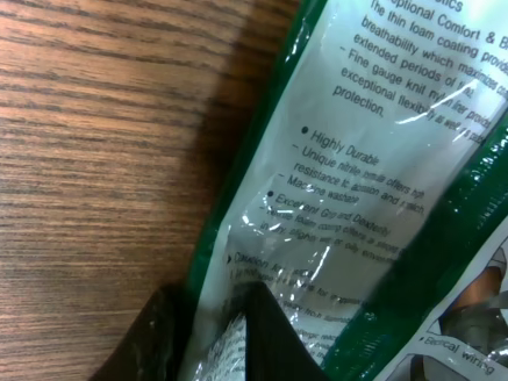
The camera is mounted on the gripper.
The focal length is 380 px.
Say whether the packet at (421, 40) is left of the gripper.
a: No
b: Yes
a
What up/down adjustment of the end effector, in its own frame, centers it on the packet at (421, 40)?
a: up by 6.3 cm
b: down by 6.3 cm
a
